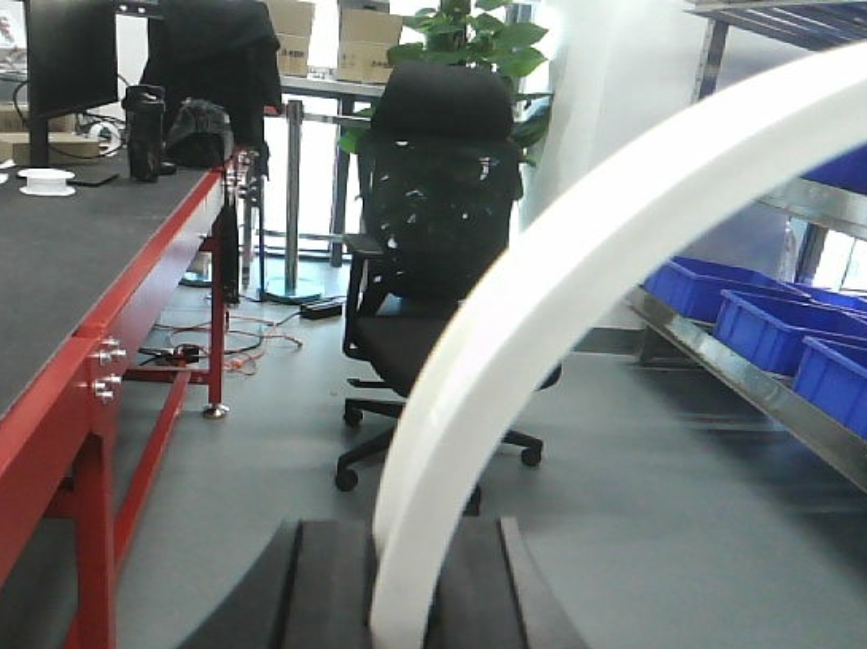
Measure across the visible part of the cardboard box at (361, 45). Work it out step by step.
Actual span ≈ 19.4 cm
Opposite edges: (340, 44), (389, 48)
Span in the image = √((389 − 340)² + (48 − 44)²) = 49 px
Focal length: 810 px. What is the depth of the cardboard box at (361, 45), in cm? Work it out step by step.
Distance = focal length × actual span ÷ span in the image = 810 × 19.4 ÷ 49 = 320.7 cm
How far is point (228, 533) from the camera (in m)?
1.86
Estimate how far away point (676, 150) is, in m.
0.08
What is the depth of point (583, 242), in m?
0.08
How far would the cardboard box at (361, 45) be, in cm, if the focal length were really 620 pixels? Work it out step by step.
Distance = focal length × actual span ÷ span in the image = 620 × 19.4 ÷ 49 = 245.5 cm
